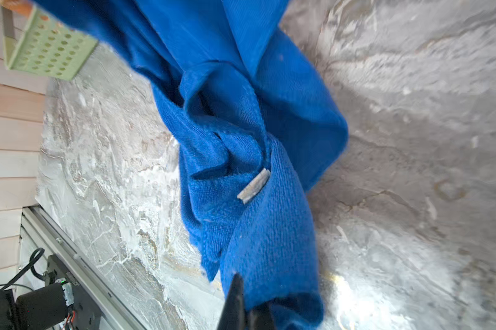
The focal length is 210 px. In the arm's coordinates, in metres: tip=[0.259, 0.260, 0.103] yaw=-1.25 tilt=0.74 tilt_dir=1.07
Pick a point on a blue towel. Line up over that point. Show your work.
Blue towel: pixel (249, 111)
Going straight down, the gripper lands at: (302, 235)
Offset right in the image ≈ -0.017 m
Offset up in the image ≈ 0.086 m
Image right, in the arm's axes = (cos(yaw), sin(yaw)) = (cos(-1.25), sin(-1.25)) = (0.315, -0.949)
Image up, in the arm's axes = (-sin(yaw), cos(yaw)) = (0.949, 0.315)
Move = offset right × image right + offset up × image up = -0.017 × (0.315, -0.949) + 0.086 × (0.949, 0.315) = (0.076, 0.043) m
New position = tip + move = (0.259, 0.260) + (0.076, 0.043) = (0.335, 0.303) m
Length of the move = √(0.076² + 0.043²) = 0.087 m
Lined up to begin with (within 0.02 m)? 0.087 ≥ 0.02, so no
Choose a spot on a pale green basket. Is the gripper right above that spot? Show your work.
Pale green basket: pixel (52, 49)
Going straight down, the gripper lands at: (302, 235)
Offset right in the image ≈ -0.365 m
Offset up in the image ≈ 0.230 m
Image right, in the arm's axes = (cos(yaw), sin(yaw)) = (cos(-1.25), sin(-1.25)) = (0.315, -0.949)
Image up, in the arm's axes = (-sin(yaw), cos(yaw)) = (0.949, 0.315)
Move = offset right × image right + offset up × image up = -0.365 × (0.315, -0.949) + 0.230 × (0.949, 0.315) = (0.103, 0.419) m
New position = tip + move = (0.259, 0.260) + (0.103, 0.419) = (0.362, 0.679) m
Length of the move = √(0.103² + 0.419²) = 0.431 m
Lined up (within 0.02 m)? 0.431 ≥ 0.02, so no
